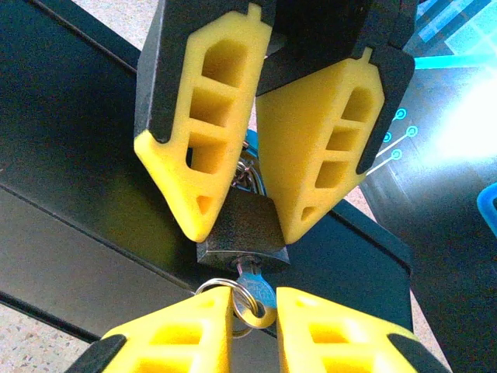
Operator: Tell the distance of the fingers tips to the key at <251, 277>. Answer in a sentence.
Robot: The key at <251, 277> is located 0.7 centimetres from the end effector's fingertips.
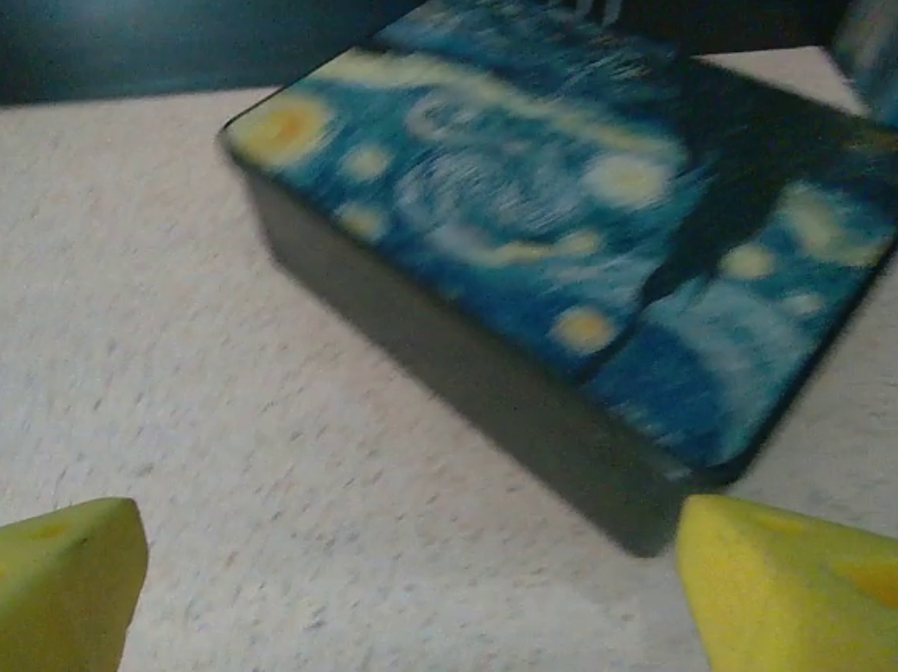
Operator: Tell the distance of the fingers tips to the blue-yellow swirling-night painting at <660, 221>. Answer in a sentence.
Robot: The blue-yellow swirling-night painting at <660, 221> is located 17.0 centimetres from the end effector's fingertips.
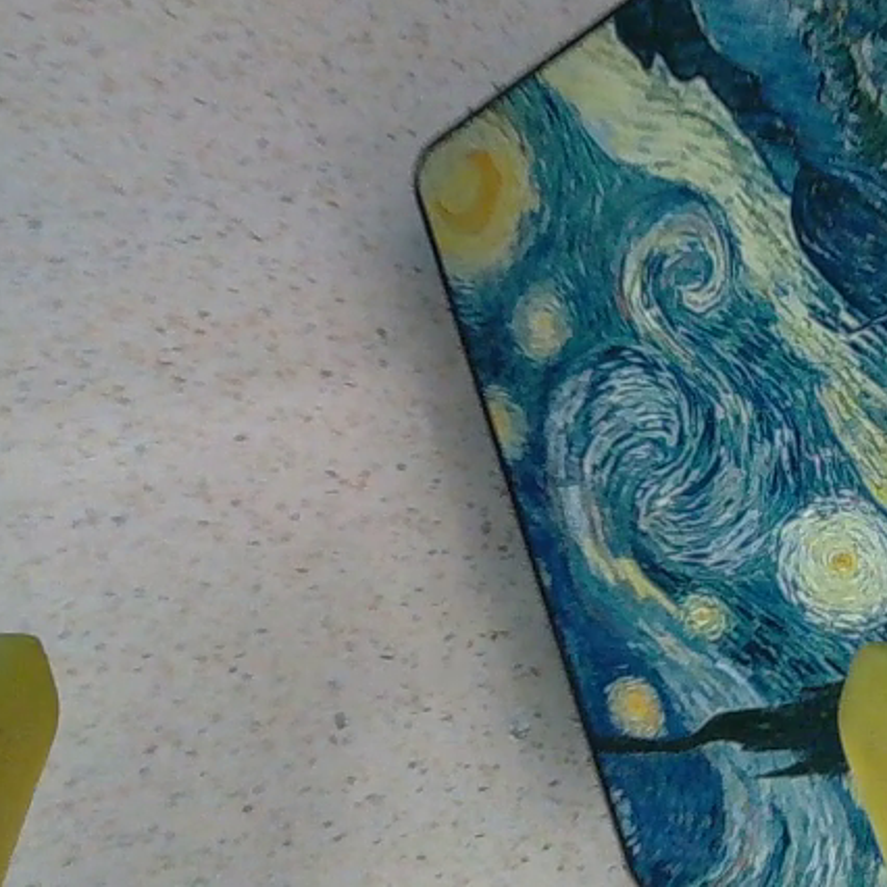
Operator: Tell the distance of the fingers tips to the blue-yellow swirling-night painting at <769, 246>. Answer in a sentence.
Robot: The blue-yellow swirling-night painting at <769, 246> is located 14.8 centimetres from the end effector's fingertips.
